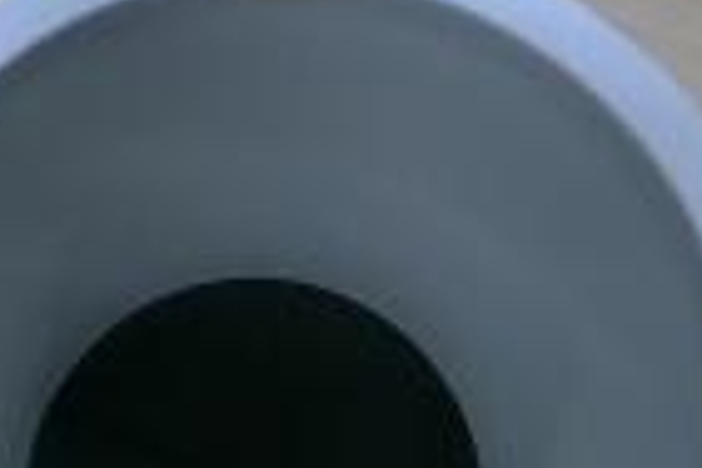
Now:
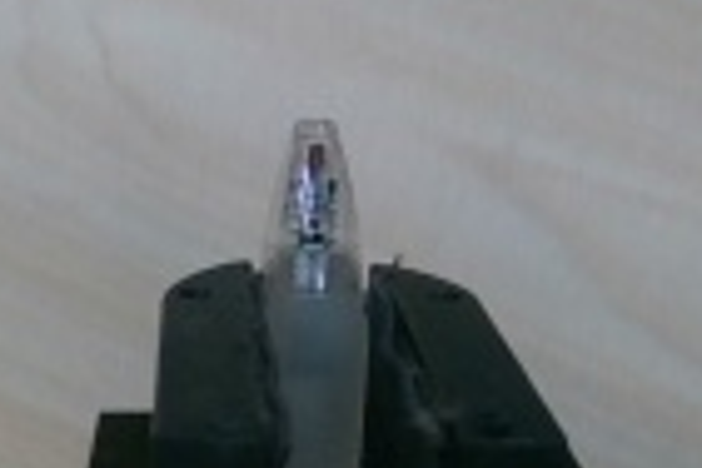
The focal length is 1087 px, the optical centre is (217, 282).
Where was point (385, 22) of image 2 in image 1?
out of view
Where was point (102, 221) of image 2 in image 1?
out of view
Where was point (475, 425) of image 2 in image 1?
on the gripper
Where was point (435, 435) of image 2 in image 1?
on the gripper
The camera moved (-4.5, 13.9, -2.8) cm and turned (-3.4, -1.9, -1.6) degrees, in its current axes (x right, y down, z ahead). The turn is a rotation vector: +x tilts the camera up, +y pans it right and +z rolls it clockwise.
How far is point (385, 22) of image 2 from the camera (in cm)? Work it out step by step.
Same point in image 1: out of view, so can't triangulate
Depth: about 19.2 cm
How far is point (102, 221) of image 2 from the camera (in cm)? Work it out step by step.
Same point in image 1: out of view, so can't triangulate
Depth: about 18.2 cm
